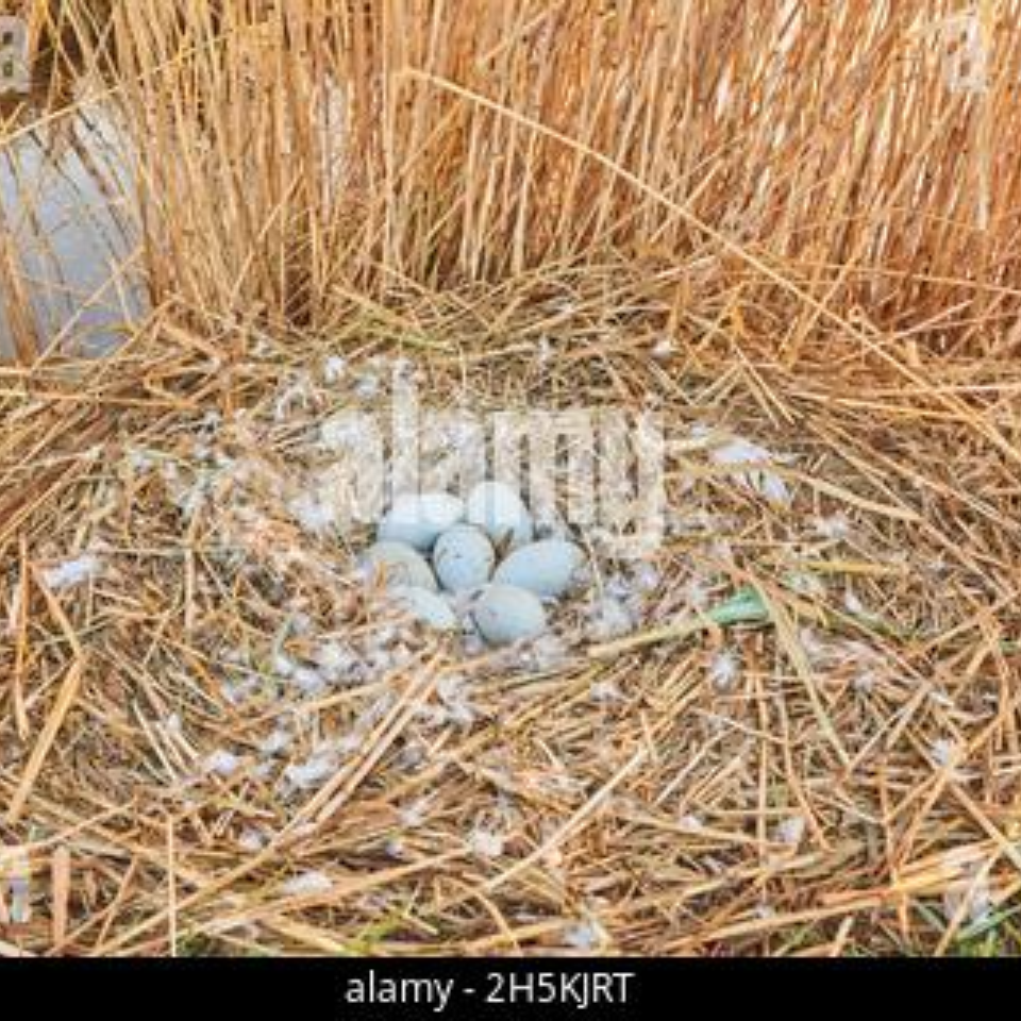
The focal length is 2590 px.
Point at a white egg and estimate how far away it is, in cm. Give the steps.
Pixel: (544, 569)
Opposite edges: (492, 575), (585, 559)
Span in the image = √((585 − 492)² + (575 − 559)²) = 94 px
Actual span ≈ 10.8 cm
Depth = focal length × actual span / span in the image = 2590 × 10.8 / 94 = 297.6 cm
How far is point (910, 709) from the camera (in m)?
2.815
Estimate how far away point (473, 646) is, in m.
2.938
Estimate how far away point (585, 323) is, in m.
3.273
